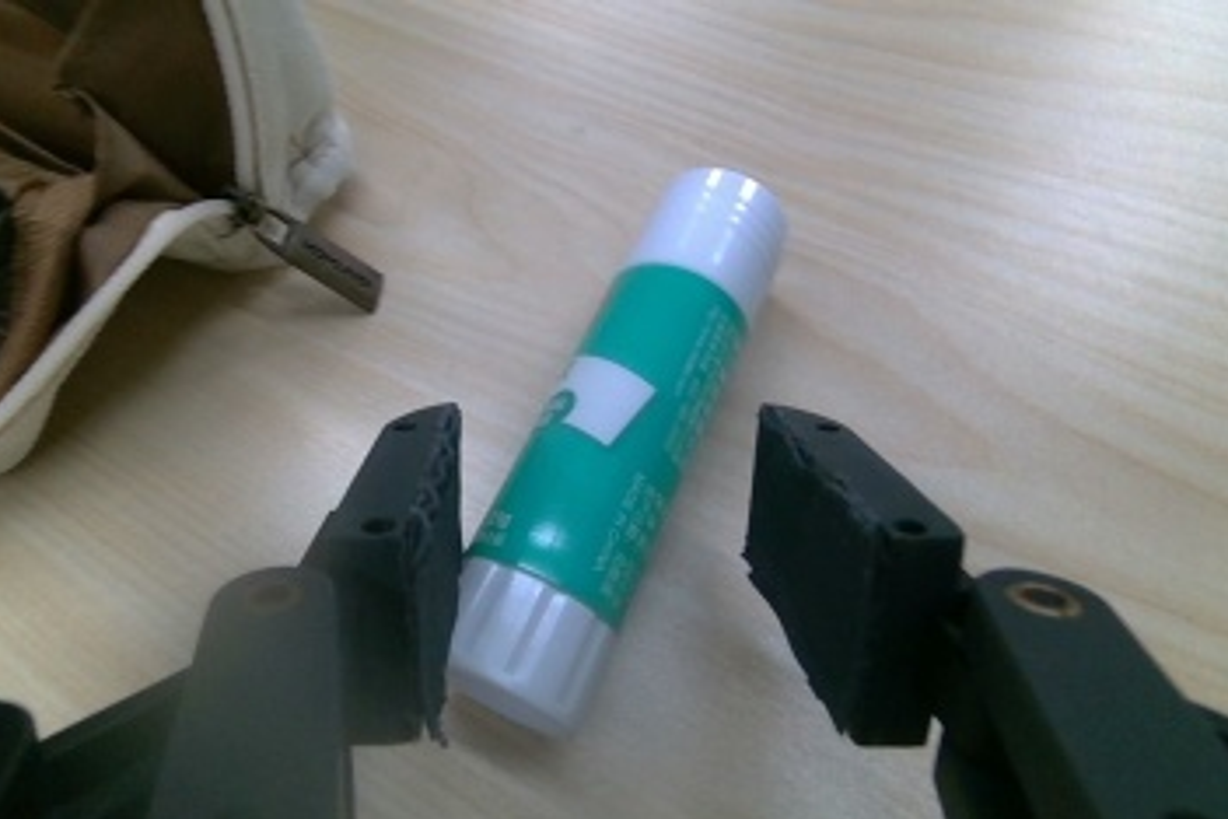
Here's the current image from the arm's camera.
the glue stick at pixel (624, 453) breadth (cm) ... 2.3
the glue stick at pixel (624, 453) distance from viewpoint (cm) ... 11.1
